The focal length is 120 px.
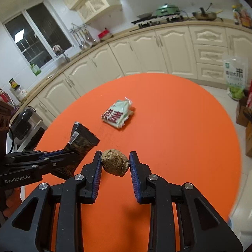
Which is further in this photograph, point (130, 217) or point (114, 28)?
point (114, 28)

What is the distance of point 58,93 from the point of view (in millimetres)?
1245

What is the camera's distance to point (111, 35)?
5.794 ft

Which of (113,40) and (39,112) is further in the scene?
(113,40)

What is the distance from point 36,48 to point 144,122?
85.71 inches

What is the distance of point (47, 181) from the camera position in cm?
21.5

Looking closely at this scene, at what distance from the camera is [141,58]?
145.4cm

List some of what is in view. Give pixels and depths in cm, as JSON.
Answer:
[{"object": "round orange table", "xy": [183, 135], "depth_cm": 17.5}]

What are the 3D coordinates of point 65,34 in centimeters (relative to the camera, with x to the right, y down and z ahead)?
(-101.9, -162.1, 144.5)

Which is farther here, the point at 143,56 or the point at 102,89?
the point at 143,56

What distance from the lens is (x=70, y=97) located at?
136.6 centimetres

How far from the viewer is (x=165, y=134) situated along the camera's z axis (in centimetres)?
19.1

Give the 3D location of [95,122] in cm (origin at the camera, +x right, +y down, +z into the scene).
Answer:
(-7.4, -0.8, 28.7)

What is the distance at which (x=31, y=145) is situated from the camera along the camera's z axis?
2.051ft

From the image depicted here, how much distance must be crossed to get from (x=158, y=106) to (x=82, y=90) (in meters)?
1.450

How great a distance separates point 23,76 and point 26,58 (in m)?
0.321

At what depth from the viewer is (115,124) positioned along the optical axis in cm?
24.4

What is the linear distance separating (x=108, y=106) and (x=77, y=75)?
52.36 inches
